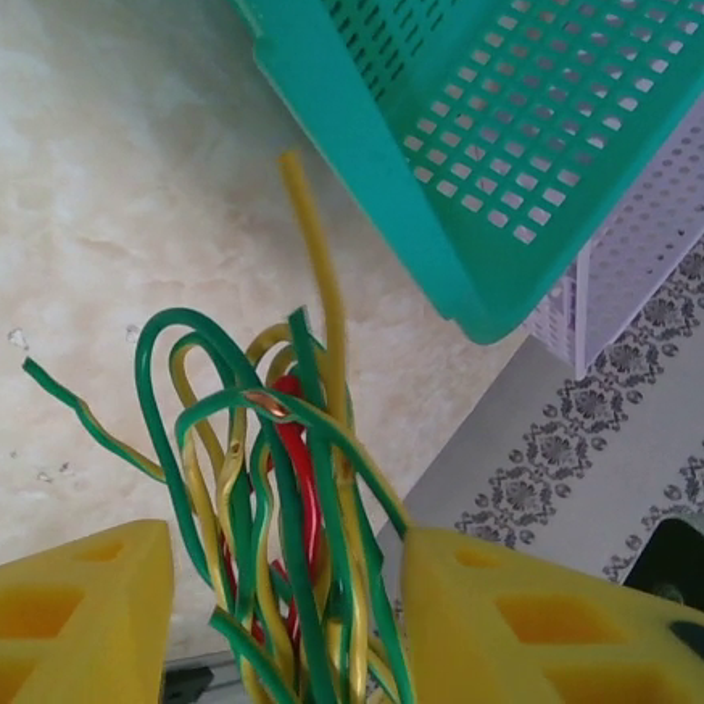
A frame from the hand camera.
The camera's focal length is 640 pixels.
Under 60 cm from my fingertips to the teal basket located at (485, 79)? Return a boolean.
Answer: True
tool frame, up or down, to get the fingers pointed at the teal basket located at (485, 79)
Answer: Up
